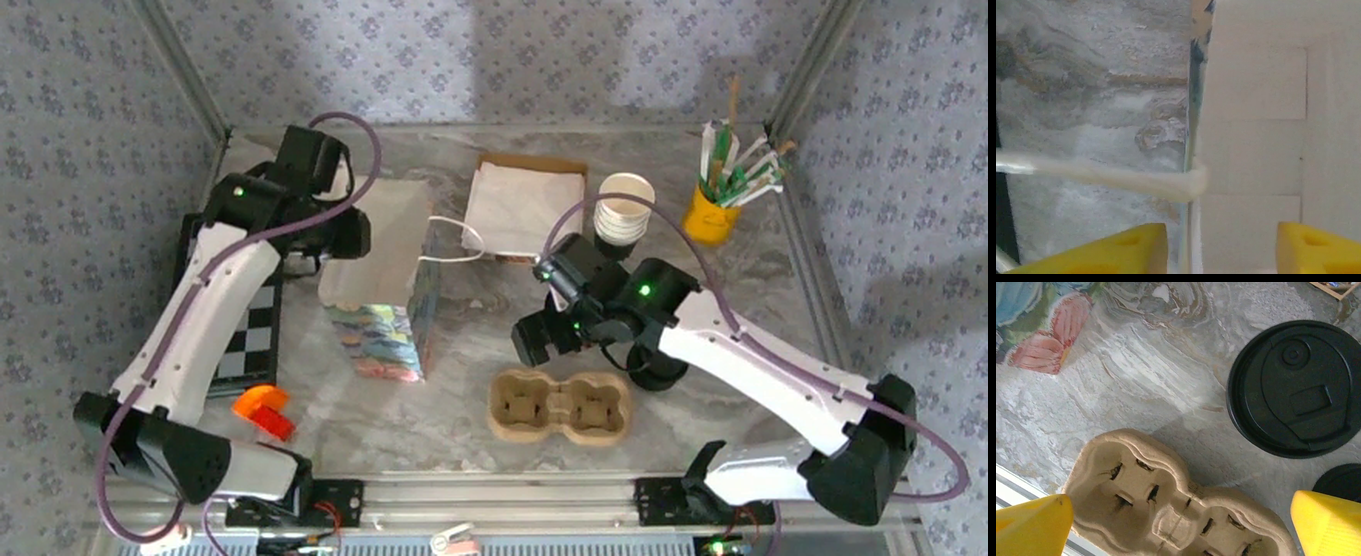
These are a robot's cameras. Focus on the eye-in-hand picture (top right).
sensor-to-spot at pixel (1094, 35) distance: 13 in
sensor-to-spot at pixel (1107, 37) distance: 13 in
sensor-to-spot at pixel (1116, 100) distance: 13 in
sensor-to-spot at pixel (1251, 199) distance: 13 in
